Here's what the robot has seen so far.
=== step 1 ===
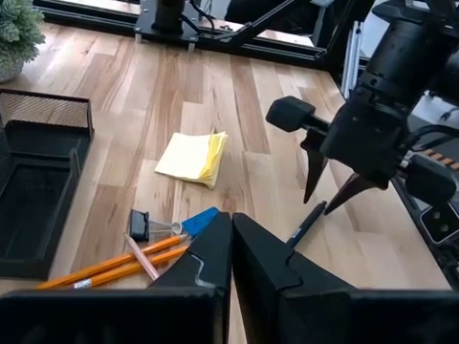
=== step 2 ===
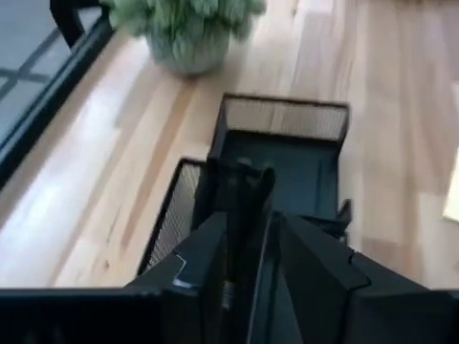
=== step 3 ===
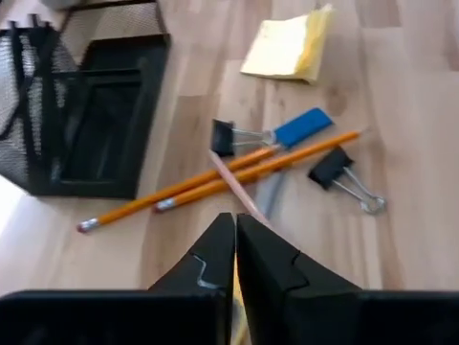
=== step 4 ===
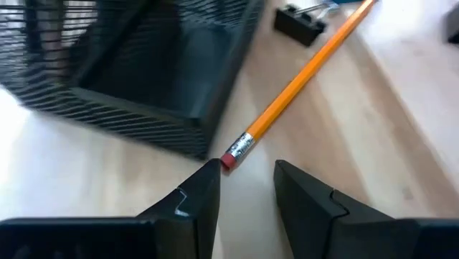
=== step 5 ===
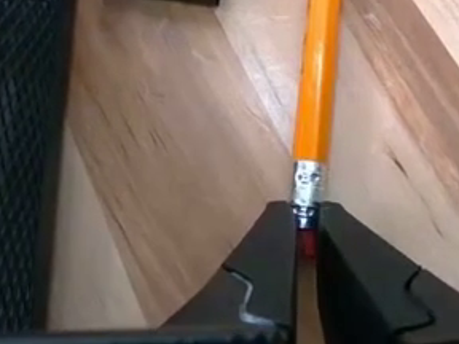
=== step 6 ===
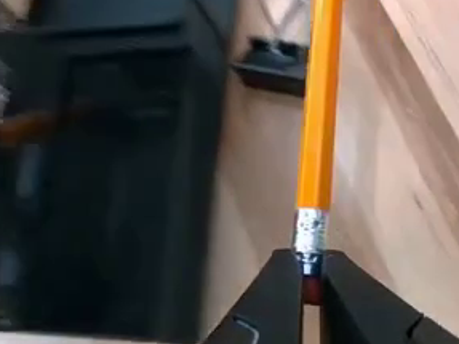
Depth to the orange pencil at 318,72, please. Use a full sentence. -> The image puts the orange pencil at 318,72 at a depth of 11.3 cm.
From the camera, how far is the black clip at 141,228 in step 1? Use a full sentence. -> The distance between the lens and the black clip at 141,228 in step 1 is 30.4 cm.
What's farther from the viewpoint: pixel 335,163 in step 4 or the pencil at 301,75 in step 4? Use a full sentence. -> Measured from the camera, the farther of pixel 335,163 in step 4 and the pencil at 301,75 in step 4 is the pencil at 301,75 in step 4.
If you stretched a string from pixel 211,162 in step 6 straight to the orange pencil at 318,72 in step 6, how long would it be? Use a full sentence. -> From pixel 211,162 in step 6 to the orange pencil at 318,72 in step 6 it is 10.2 cm.
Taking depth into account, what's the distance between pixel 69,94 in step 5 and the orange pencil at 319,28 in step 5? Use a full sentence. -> Measured point to point, pixel 69,94 in step 5 and the orange pencil at 319,28 in step 5 are 5.8 cm apart.
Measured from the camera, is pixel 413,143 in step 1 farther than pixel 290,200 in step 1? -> nope
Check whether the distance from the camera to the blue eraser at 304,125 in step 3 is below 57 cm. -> yep
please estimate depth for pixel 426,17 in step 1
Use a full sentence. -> The scene depth at pixel 426,17 in step 1 is 27.2 cm.
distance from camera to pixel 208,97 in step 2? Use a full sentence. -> The scene depth at pixel 208,97 in step 2 is 33.4 cm.
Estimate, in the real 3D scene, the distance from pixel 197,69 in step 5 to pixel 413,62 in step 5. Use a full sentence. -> As the crow flies, pixel 197,69 in step 5 to pixel 413,62 in step 5 is 4.8 cm.
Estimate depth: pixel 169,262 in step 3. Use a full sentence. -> The z-distance from the camera to pixel 169,262 in step 3 is 23.1 cm.
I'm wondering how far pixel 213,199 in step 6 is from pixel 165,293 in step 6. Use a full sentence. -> The vector from pixel 165,293 in step 6 to pixel 213,199 in step 6 has a length of 4.2 cm.
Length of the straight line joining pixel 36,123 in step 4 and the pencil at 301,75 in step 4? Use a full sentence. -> The vector from pixel 36,123 in step 4 to the pencil at 301,75 in step 4 has a length of 14.0 cm.
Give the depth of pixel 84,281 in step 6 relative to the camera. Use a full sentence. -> Relative to the camera, pixel 84,281 in step 6 sits at a depth of 20.8 cm.
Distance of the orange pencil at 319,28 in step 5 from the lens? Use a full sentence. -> From the lens, the orange pencil at 319,28 in step 5 is about 10.4 cm away.
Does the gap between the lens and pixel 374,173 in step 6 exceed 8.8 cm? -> yep
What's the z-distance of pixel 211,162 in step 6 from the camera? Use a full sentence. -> The camera sees pixel 211,162 in step 6 at a depth of 21.0 cm.
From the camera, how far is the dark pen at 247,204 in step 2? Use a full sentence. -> The dark pen at 247,204 in step 2 lies at roughly 15.9 cm from the camera.
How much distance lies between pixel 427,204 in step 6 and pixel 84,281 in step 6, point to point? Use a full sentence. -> Measured point to point, pixel 427,204 in step 6 and pixel 84,281 in step 6 are 13.6 cm apart.
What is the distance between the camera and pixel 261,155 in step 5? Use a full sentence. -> From where the picture was taken, pixel 261,155 in step 5 is about 11.0 cm away.
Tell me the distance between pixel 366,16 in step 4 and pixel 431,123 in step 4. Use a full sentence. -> In the real scene, pixel 366,16 in step 4 and pixel 431,123 in step 4 are separated by 9.2 cm, point to point.
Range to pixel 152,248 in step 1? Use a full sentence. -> Pixel 152,248 in step 1 lies at roughly 29.2 cm from the camera.
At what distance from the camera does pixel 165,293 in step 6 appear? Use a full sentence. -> From the lens, pixel 165,293 in step 6 is about 19.3 cm away.
